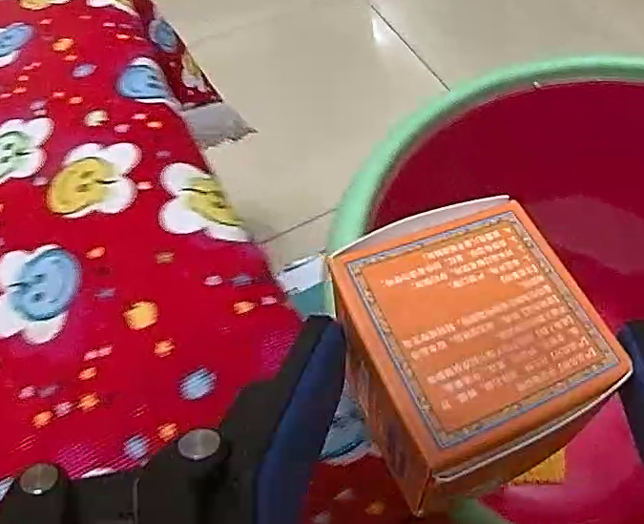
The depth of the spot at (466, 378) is 96 millimetres.
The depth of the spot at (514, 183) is 300 millimetres.
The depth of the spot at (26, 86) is 247 millimetres.
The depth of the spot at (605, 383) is 92 millimetres.
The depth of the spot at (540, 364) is 95 millimetres.
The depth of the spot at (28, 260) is 195 millimetres.
